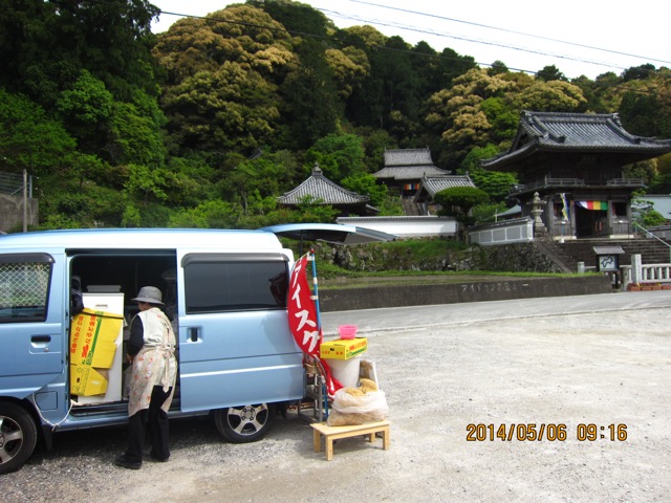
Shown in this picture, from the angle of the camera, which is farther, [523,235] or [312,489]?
[523,235]

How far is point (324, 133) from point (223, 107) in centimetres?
1085

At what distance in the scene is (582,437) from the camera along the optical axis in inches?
184

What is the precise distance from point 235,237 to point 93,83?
102 ft

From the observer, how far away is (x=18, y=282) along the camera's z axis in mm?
4312

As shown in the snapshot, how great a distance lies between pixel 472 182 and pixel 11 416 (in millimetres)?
42885

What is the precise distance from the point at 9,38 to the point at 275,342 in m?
36.0

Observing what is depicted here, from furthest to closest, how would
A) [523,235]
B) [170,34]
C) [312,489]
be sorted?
[170,34] > [523,235] > [312,489]

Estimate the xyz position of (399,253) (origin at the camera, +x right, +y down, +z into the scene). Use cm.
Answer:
(408, 10, 3100)

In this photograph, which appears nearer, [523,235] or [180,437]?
[180,437]

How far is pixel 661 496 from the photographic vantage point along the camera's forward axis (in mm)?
3537

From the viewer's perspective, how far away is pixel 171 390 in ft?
14.7

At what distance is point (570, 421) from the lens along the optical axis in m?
5.06

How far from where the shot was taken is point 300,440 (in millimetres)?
4926

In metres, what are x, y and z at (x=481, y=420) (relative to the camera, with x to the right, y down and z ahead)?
(1.56, 1.80, 5.21)

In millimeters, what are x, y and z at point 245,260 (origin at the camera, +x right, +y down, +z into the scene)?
(-900, 89, 4918)

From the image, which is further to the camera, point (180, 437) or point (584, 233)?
point (584, 233)

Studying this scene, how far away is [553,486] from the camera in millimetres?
3746

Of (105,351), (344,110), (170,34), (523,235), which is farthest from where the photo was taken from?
(344,110)

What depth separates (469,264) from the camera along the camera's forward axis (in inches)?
1224

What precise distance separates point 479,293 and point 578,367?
36.4 feet

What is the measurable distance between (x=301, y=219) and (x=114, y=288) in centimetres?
2317

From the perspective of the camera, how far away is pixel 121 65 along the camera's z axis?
33.8 metres
